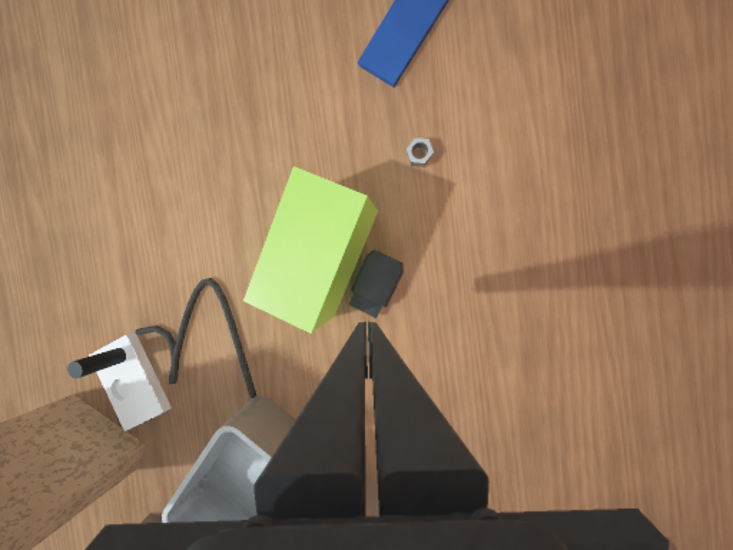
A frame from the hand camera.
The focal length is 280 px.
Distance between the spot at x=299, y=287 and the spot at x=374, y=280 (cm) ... 5.6 cm
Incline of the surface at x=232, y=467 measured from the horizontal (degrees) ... 0°
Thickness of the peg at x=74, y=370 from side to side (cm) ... 1.3 cm
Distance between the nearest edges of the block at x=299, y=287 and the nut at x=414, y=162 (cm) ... 3.9 cm
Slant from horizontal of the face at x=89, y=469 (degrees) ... 90°
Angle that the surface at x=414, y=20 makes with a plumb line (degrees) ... 90°
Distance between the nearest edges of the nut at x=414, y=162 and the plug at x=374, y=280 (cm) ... 6.4 cm
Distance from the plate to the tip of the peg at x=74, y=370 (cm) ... 3.2 cm
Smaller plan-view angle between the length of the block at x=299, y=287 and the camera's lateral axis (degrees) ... 67°
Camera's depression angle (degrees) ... 80°
